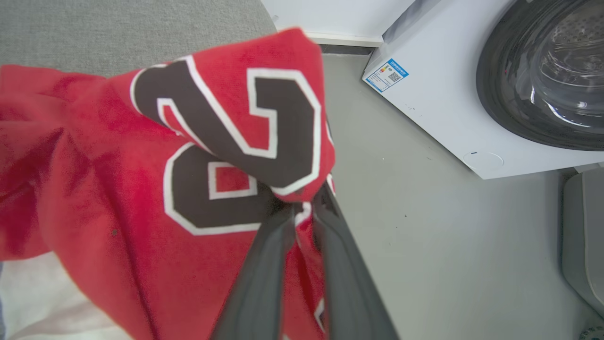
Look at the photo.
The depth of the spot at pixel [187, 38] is 18.5 cm.
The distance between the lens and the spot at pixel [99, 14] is 16.0 cm.
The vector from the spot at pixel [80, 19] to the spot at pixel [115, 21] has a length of 2.1 cm.
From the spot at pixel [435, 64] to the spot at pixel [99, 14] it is 63.6 cm.
